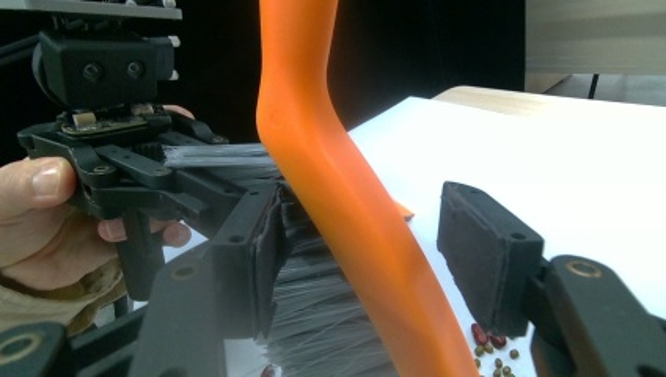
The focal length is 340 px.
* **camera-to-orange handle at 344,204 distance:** 8 centimeters
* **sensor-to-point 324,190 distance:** 8 centimeters
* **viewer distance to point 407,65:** 100 centimeters
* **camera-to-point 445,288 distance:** 26 centimeters
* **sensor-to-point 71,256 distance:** 18 centimeters
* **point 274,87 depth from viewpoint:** 8 centimeters
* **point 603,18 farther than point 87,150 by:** 101 centimeters
